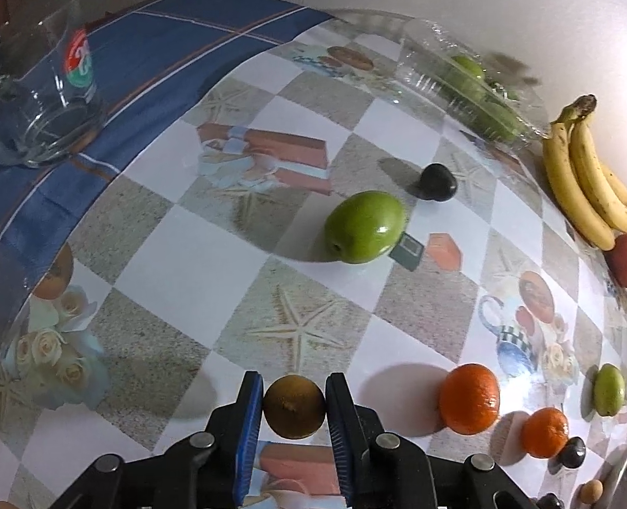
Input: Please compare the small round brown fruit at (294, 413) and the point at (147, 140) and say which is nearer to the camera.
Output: the small round brown fruit at (294, 413)
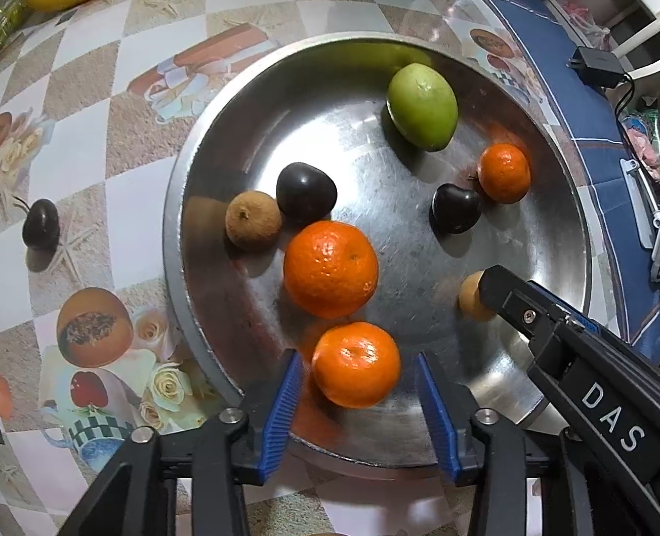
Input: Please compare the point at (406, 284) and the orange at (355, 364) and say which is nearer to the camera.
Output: the orange at (355, 364)
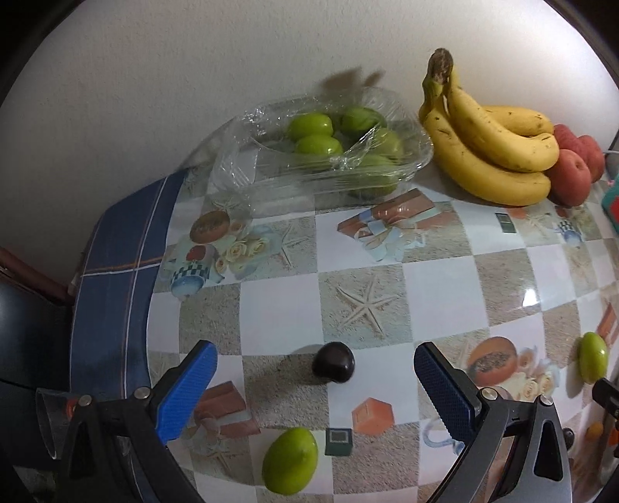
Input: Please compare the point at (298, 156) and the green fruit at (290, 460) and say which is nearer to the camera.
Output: the green fruit at (290, 460)
